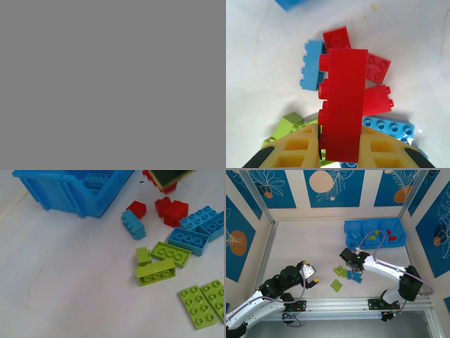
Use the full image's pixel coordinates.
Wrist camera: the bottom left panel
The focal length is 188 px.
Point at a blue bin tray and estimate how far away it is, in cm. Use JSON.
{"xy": [62, 188], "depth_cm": 39.7}
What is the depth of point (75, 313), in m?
0.345
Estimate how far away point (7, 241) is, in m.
0.516
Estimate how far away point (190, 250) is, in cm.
32.8
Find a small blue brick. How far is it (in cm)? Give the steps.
Location: (133, 224)
Edge pixels: (123, 212), (143, 237)
Size in the image = sqrt((143 - 123)^2 + (237 - 212)^2) = 32 px
True size: about 6.9 cm
Depth = focal length * true size / size in the image = 188 * 6.9 / 32 = 40.5 cm
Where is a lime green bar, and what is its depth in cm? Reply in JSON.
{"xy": [155, 272], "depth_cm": 30.2}
